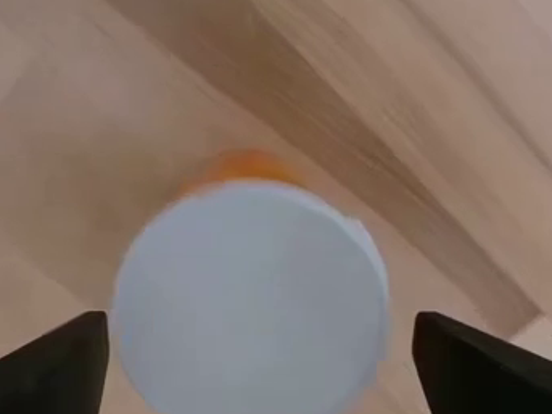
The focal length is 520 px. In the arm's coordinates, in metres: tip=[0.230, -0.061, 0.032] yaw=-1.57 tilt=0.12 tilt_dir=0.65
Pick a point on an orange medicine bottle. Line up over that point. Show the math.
Orange medicine bottle: pixel (248, 311)
Spot straight below the gripper: (268, 329)
Gap right in the image ≈ -0.004 m
Gap up in the image ≈ 0.014 m
Image right, in the arm's axes = (cos(yaw), sin(yaw)) = (cos(-1.57), sin(-1.57)) = (0.001, -1.000)
Image up, in the arm's axes = (-sin(yaw), cos(yaw)) = (1.000, 0.001)
Move = gap right × image right + gap up × image up = -0.004 × (0.001, -1.000) + 0.014 × (1.000, 0.001) = (0.014, 0.004) m
Target = tip + move = (0.230, -0.061) + (0.014, 0.004) = (0.244, -0.057) m
Distance to move = √(0.014² + 0.004²) = 0.015 m
Lined up before the move (within 0.02 m)? 0.015 < 0.02, so yes
